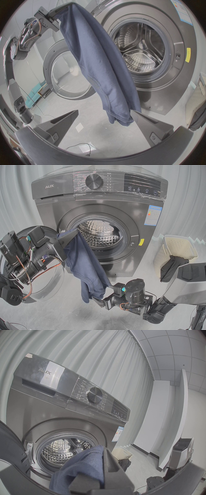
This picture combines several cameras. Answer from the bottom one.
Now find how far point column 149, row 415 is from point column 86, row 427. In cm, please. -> approximately 259.1 centimeters
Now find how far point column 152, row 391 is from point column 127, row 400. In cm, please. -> approximately 194.2 centimeters
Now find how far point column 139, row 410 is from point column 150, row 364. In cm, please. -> approximately 181.3 centimeters
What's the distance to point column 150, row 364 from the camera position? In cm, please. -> approximately 165.1 centimeters
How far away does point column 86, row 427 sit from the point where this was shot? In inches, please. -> approximately 10.5 inches
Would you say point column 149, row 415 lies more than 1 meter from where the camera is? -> yes
